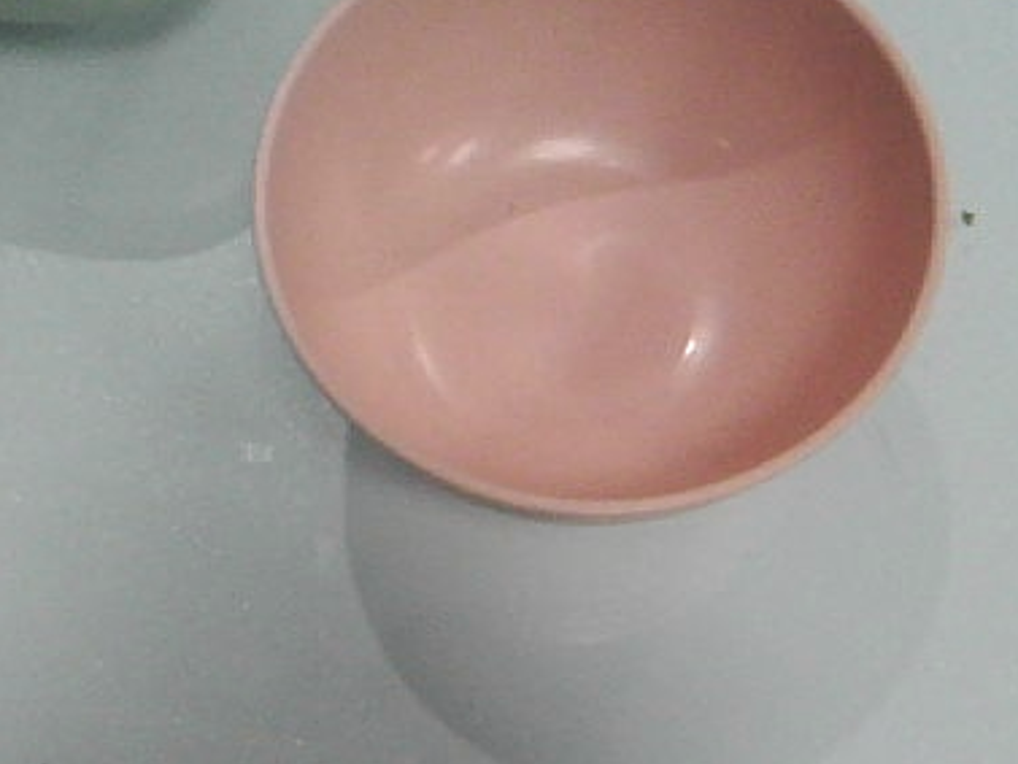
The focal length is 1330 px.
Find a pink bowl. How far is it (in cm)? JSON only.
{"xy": [603, 217], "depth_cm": 31.4}
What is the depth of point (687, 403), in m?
0.30
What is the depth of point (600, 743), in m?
0.29
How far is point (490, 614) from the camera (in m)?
0.30
